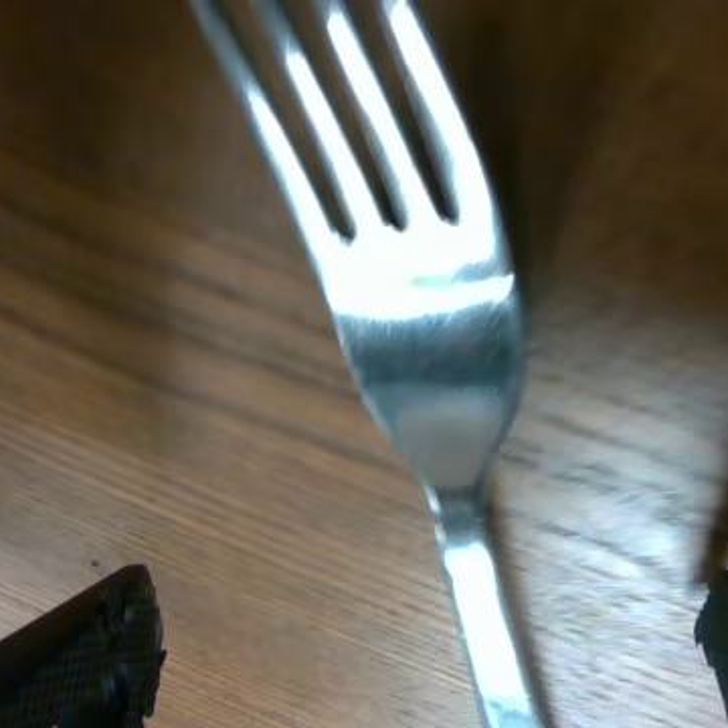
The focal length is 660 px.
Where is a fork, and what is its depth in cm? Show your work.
Pixel: (415, 274)
Edges: (352, 368), (519, 301)
Size in pixels = √((519 − 352)² + (368 − 301)²) = 180 px
Actual size ≈ 2.6 cm
Distance = focal length × actual size / size in pixels = 660 × 2.6 / 180 = 9.5 cm
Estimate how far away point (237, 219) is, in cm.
9.3
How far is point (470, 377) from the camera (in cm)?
9.3
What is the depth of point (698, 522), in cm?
9.7
